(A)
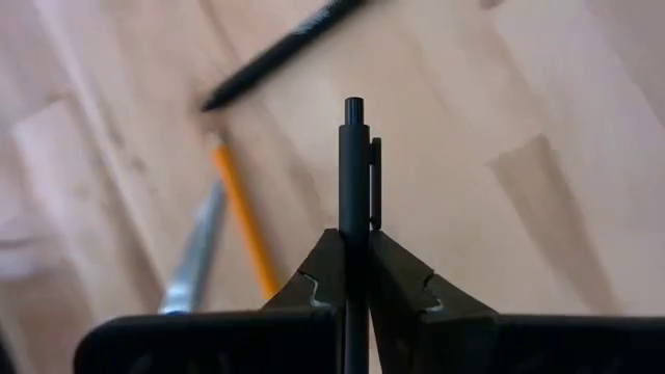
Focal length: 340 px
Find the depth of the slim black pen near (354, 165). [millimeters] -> approximately 99 millimetres
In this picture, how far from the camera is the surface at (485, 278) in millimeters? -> approximately 162 millimetres
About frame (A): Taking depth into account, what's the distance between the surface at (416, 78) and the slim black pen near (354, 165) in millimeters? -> approximately 95 millimetres
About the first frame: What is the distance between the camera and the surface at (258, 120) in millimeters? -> approximately 178 millimetres
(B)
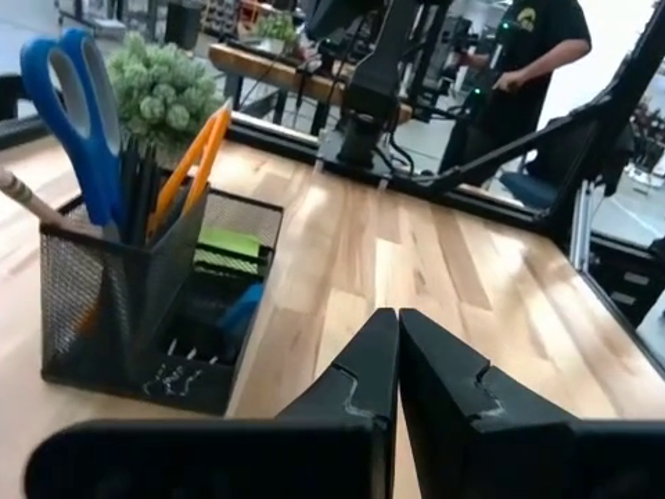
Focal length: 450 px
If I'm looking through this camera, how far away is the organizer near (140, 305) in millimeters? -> approximately 242 millimetres
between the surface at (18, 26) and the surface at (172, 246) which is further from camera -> the surface at (18, 26)
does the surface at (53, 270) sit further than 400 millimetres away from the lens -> no
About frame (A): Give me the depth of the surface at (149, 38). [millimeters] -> approximately 187 millimetres
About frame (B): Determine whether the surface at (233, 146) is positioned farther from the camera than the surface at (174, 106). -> yes
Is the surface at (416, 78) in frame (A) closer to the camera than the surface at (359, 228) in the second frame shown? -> yes
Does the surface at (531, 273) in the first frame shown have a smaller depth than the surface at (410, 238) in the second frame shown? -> yes
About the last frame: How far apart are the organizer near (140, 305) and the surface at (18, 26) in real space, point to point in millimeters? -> approximately 4998 millimetres
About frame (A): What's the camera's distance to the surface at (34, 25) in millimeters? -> approximately 195 millimetres
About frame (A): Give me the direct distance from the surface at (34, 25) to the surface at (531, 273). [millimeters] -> approximately 304 millimetres
